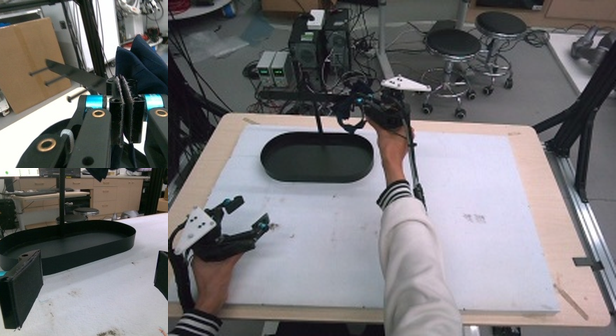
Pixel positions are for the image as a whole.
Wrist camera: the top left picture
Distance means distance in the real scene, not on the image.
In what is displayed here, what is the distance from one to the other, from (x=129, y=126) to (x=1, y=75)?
1.794m

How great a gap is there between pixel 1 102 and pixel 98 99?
216.6cm

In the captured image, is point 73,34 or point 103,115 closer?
point 103,115

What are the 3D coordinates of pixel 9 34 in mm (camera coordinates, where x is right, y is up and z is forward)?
(-716, 480, 1579)

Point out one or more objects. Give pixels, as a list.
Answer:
- dark navy cloth (145, 70)

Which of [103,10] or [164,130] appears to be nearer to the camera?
[164,130]

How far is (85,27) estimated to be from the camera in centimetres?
119.2

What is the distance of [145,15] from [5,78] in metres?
2.854

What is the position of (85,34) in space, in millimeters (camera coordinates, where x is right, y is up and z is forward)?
(17, 405, 1237)

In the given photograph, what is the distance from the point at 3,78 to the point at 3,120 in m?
0.472

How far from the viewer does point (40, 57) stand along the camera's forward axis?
5.875 feet

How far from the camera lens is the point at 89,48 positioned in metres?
1.294

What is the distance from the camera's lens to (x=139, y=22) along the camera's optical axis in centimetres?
274.3

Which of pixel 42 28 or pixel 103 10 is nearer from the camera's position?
pixel 42 28

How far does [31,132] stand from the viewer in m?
0.434

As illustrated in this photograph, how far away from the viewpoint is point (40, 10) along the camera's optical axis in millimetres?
1972

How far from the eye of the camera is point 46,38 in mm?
1774

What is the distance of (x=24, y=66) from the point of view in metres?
1.735
